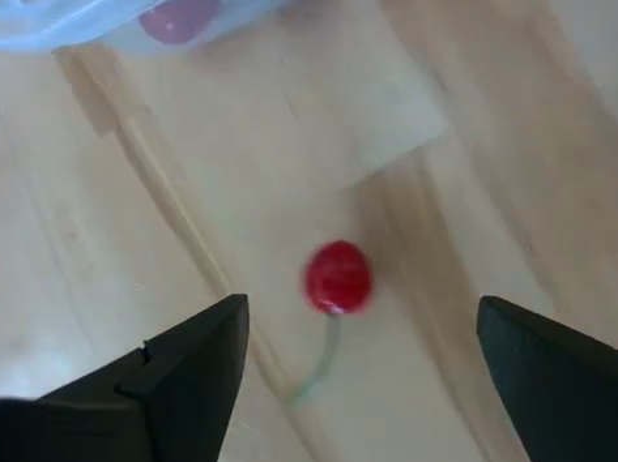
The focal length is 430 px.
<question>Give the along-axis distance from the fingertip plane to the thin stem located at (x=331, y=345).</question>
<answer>about 0.03 meters</answer>
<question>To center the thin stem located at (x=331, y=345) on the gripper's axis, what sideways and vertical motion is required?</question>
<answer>0.01 meters to the left, then 0.03 meters down</answer>
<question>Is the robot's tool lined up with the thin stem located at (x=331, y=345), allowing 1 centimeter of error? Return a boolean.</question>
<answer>false</answer>
